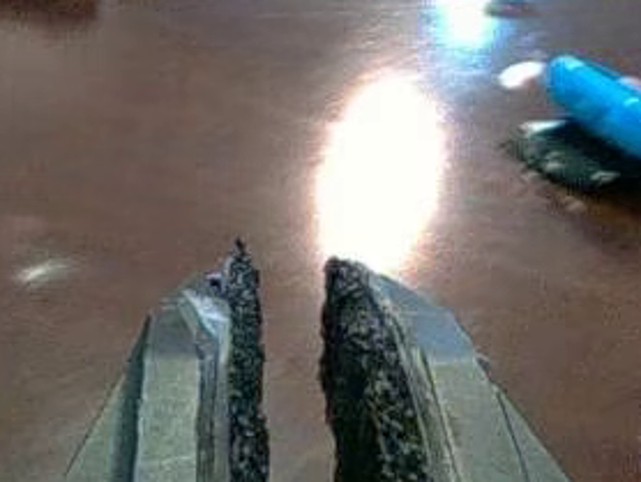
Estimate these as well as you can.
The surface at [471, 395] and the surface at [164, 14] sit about 0.418 meters from each other.
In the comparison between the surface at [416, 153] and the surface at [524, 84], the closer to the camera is the surface at [416, 153].
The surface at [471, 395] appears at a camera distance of 0.088 meters.
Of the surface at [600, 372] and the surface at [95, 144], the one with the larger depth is the surface at [95, 144].
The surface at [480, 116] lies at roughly 0.425 meters from the camera.
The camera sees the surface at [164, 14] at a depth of 0.473 meters.
